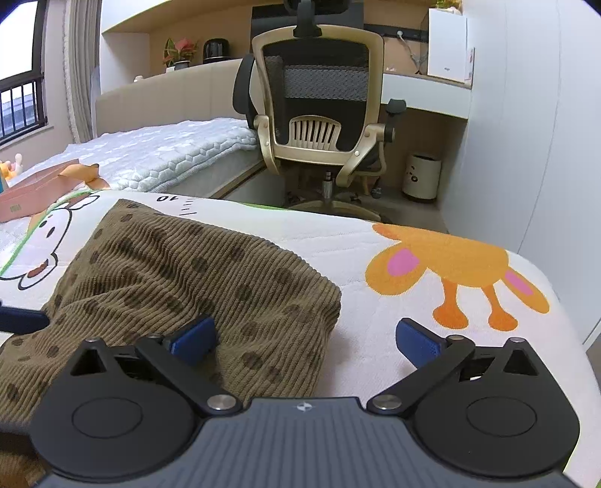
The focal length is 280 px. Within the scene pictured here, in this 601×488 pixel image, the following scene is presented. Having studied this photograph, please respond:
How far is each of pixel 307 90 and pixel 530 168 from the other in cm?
77.3

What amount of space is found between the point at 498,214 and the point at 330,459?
38.46 inches

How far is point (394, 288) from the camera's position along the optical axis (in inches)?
7.95

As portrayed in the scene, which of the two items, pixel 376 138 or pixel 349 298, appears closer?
pixel 349 298

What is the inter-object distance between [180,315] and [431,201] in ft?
5.938

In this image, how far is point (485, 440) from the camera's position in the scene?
39 millimetres

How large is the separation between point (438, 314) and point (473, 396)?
140mm

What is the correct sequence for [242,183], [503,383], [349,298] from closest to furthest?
[503,383] → [349,298] → [242,183]

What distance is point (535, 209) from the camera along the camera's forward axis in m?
0.528

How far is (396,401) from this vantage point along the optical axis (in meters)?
0.058

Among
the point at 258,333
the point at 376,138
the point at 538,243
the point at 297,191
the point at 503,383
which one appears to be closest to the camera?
the point at 503,383

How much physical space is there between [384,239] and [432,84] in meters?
1.227

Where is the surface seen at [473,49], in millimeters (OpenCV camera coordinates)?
(793, -976, 869)

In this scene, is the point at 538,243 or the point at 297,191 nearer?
the point at 538,243

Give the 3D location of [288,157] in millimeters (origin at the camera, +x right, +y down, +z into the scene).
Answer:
(-64, -354, 970)

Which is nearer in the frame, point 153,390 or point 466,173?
point 153,390

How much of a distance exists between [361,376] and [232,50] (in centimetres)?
205.3

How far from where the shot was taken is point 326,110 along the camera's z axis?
90.1 centimetres

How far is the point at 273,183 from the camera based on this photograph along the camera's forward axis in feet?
4.166

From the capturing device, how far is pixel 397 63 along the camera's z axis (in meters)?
1.371

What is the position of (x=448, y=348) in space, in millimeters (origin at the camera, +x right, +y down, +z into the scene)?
(48, 31, 83)

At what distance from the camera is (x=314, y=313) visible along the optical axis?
0.431ft

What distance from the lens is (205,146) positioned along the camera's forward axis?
75.9cm
